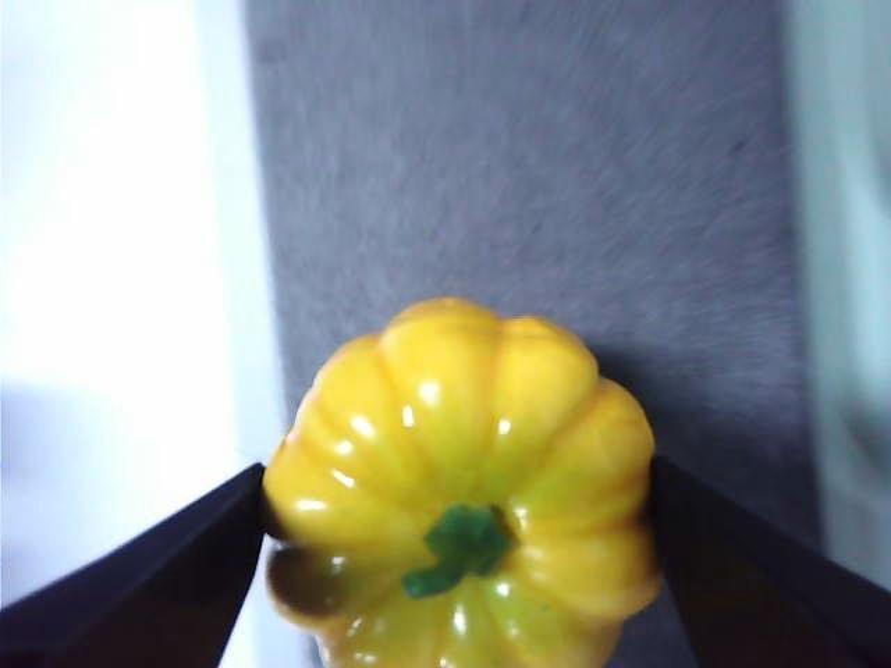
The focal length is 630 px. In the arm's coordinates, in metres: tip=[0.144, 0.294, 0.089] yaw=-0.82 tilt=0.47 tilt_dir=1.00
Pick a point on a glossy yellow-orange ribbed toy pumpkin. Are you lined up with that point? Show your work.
Glossy yellow-orange ribbed toy pumpkin: at (467, 535)
Where the gripper would land: (461, 482)
Error right in the picture ≈ 0.002 m
Error up in the picture ≈ -0.006 m
Picture right, in the arm's axes = (cos(yaw), sin(yaw)) = (cos(-0.82), sin(-0.82)) = (0.682, -0.731)
Picture up, in the arm's axes = (-sin(yaw), cos(yaw)) = (0.731, 0.682)
Move = error right × picture right + error up × picture up = 0.002 × (0.682, -0.731) + (-0.006) × (0.731, 0.682) = (-0.003, -0.006) m
New position = tip + move = (0.144, 0.294) + (-0.003, -0.006) = (0.141, 0.288) m
Length of the move = √((-0.003)² + (-0.006)²) = 0.007 m
Lined up (within 0.02 m)? 0.007 < 0.02, so yes
